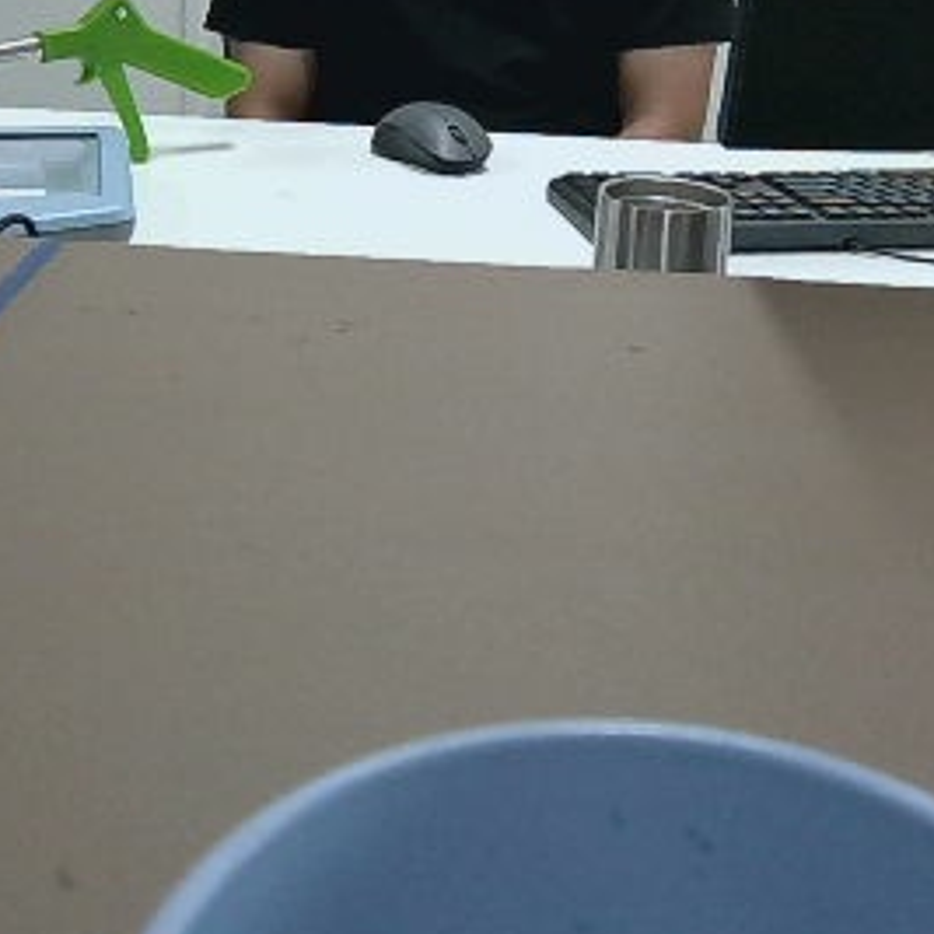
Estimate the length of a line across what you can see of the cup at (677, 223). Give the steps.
Actual span ~ 5.6 cm
Opposite edges: (592, 223), (729, 223)
Span in the image = 729 - 592 = 137 px
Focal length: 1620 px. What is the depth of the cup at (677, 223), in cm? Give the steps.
Distance from the camera = focal length * actual span / span in the image = 1620 * 5.6 / 137 = 66.2 cm
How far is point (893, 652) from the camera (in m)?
0.37
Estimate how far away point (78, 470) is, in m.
0.44
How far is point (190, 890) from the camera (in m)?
0.20
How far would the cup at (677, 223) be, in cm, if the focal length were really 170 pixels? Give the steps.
Distance from the camera = focal length * actual span / span in the image = 170 * 5.6 / 137 = 6.9 cm
